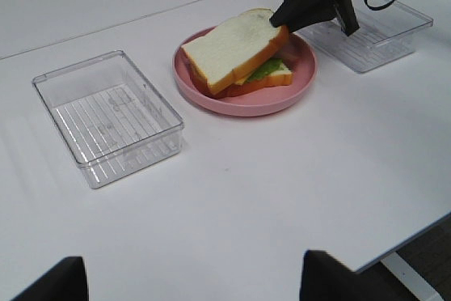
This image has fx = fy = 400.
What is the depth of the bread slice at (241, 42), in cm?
58.6
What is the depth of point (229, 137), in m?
0.52
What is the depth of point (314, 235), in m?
0.42
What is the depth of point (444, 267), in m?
1.19
